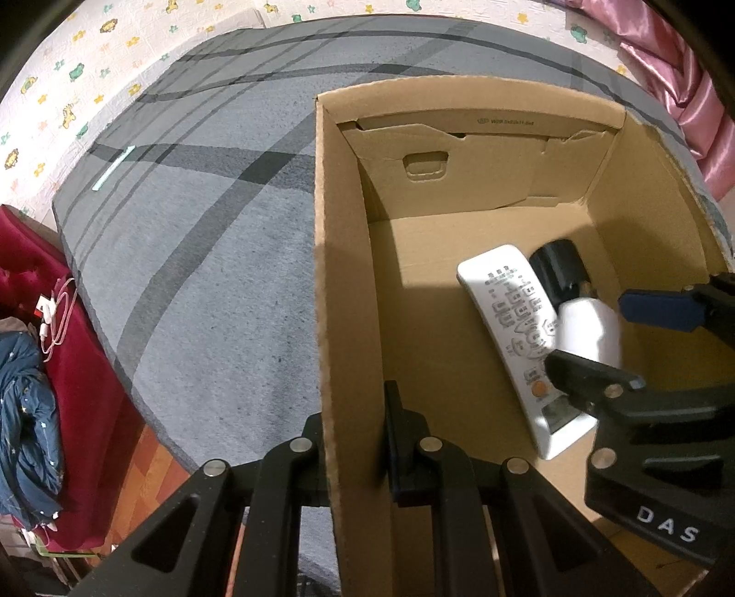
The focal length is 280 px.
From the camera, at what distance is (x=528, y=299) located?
15.0 centimetres

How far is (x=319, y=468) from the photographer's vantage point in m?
0.07

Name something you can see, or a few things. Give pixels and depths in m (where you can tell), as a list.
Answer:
- grey rug (207,276): 0.229 m
- blue garment (28,413)
- red cushion (69,368)
- white plug charger (588,326): 0.110 m
- open cardboard box (349,276): 0.095 m
- white remote control (506,312): 0.151 m

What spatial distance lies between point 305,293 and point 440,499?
171 millimetres

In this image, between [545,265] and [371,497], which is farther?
[545,265]

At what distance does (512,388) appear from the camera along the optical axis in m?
0.16

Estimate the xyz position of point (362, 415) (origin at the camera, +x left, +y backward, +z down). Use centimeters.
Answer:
(0.0, -8.1, 2.9)

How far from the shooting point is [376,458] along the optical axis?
8.4cm

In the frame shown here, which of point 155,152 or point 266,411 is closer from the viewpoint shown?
point 266,411

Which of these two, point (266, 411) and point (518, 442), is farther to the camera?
point (266, 411)

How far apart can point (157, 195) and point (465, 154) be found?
410 mm

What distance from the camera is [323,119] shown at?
10.7 centimetres

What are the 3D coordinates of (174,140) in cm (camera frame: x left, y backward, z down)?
(37.3, -38.6, -35.3)

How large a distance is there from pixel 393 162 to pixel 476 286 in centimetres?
9.3

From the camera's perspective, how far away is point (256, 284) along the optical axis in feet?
0.71

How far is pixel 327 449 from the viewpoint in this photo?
63mm

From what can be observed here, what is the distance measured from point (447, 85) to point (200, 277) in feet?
0.81

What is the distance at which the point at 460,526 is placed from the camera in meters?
0.05
